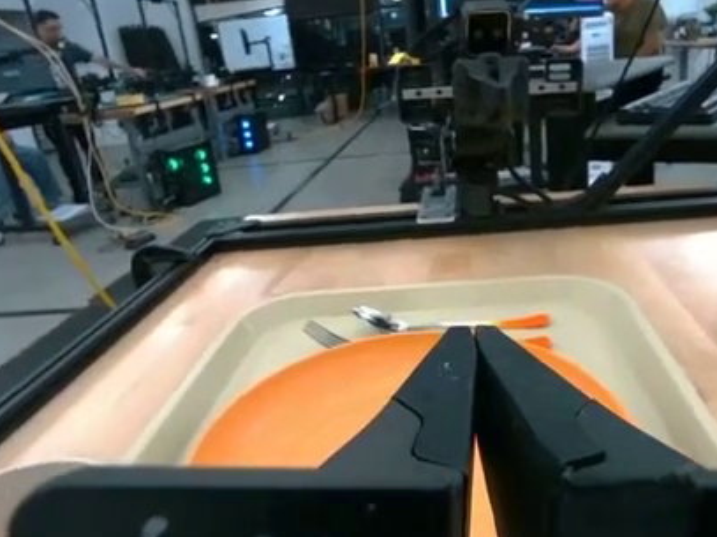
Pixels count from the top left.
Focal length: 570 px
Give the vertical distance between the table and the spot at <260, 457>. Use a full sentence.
Relative to the table, the height of the spot at <260, 457> is 1.9 centimetres.
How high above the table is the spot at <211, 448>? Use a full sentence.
The spot at <211, 448> is 3.4 centimetres above the table.
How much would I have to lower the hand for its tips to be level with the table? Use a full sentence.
To bring its tips level with the table, the hand must descend 19.2 centimetres.
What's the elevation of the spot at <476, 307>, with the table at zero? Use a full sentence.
Relative to the table, the height of the spot at <476, 307> is 0.0 centimetres.
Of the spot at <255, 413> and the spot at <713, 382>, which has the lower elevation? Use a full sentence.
The one that's lower is the spot at <713, 382>.
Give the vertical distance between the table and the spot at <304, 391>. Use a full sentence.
The spot at <304, 391> is 2.5 centimetres above the table.
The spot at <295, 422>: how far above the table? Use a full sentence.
The spot at <295, 422> is 1.8 centimetres above the table.
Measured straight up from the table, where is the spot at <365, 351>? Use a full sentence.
Measured up from the table, the spot at <365, 351> is at 3.2 centimetres.
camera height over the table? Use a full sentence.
The camera is 25.0 centimetres above the table.
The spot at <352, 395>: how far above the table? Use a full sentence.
Relative to the table, the height of the spot at <352, 395> is 1.6 centimetres.
